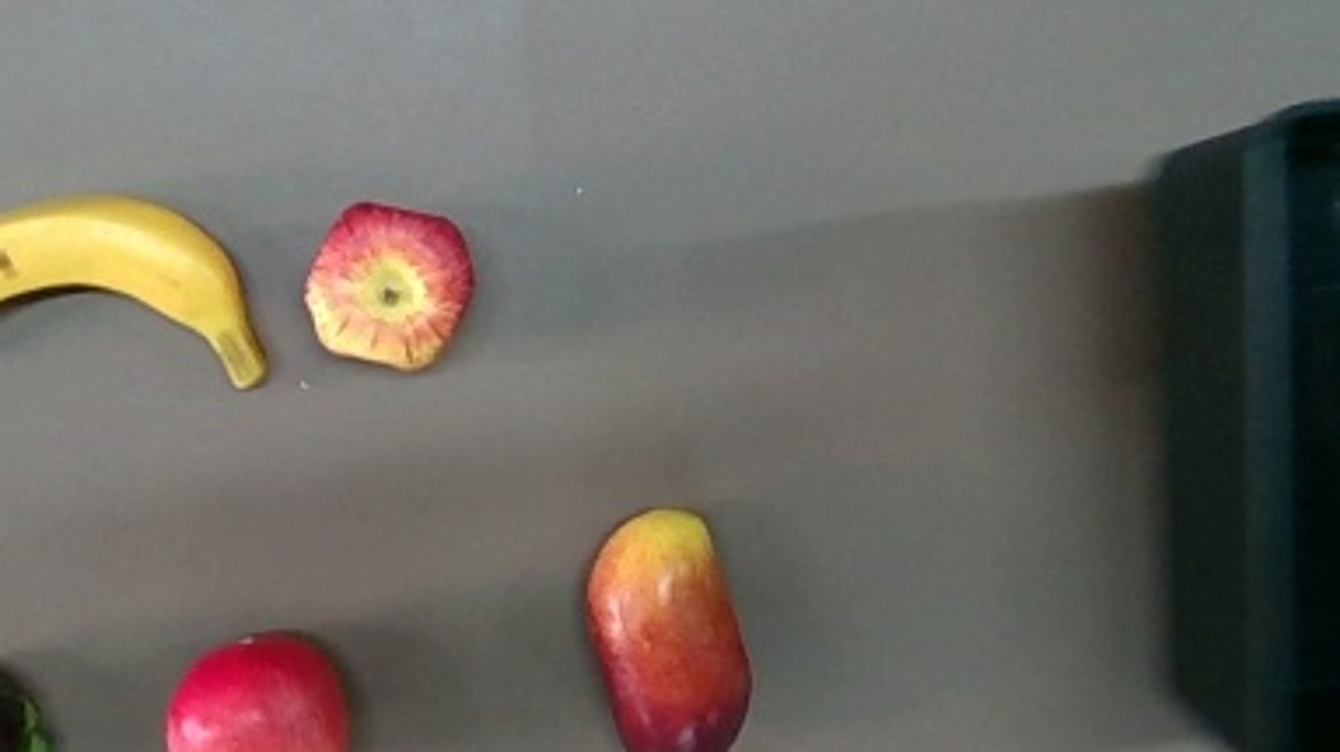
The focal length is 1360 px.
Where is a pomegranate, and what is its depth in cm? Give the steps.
Position in the image: (257, 729)
Edge pixels: (166, 731), (351, 731)
Span in the image = 351 − 166 = 185 px
True span ≈ 7.8 cm
Distance = focal length × true span ÷ span in the image = 1360 × 7.8 ÷ 185 = 57.3 cm
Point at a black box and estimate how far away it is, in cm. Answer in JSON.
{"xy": [1222, 470], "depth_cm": 57.3}
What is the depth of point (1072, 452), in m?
0.617
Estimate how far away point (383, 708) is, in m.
0.625
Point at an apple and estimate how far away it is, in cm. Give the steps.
Position in the image: (390, 285)
Edge pixels: (308, 271), (469, 303)
Span in the image = √((469 − 308)² + (303 − 271)²) = 164 px
True span ≈ 6.3 cm
Distance = focal length × true span ÷ span in the image = 1360 × 6.3 ÷ 164 = 52.2 cm
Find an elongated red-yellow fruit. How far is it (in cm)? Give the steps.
Position in the image: (670, 641)
Edge pixels: (599, 666), (740, 625)
Span in the image = √((740 − 599)² + (666 − 625)²) = 147 px
True span ≈ 6.3 cm
Distance = focal length × true span ÷ span in the image = 1360 × 6.3 ÷ 147 = 58.3 cm
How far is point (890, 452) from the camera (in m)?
0.612
